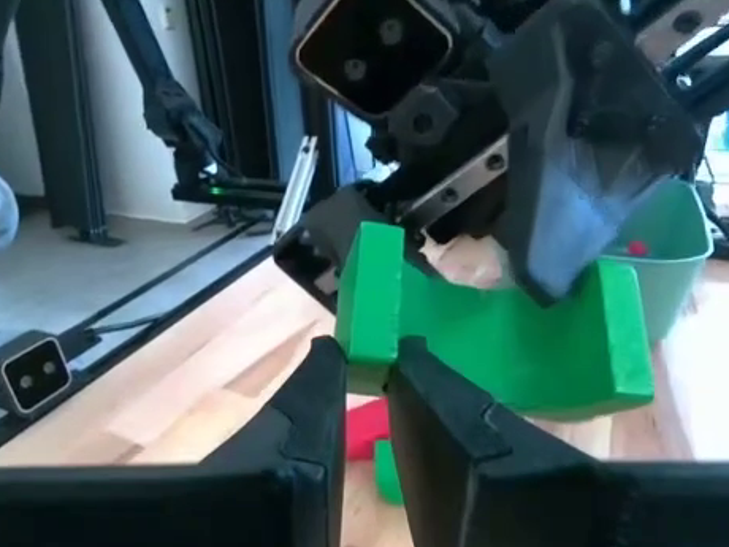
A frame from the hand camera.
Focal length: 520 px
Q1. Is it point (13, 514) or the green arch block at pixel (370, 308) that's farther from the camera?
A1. the green arch block at pixel (370, 308)

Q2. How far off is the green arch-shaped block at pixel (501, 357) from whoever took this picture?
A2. around 12.4 cm

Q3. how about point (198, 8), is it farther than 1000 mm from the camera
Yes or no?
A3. yes

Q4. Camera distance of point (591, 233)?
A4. around 13.0 cm

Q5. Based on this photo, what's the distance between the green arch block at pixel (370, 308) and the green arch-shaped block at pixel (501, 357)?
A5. around 3.9 cm

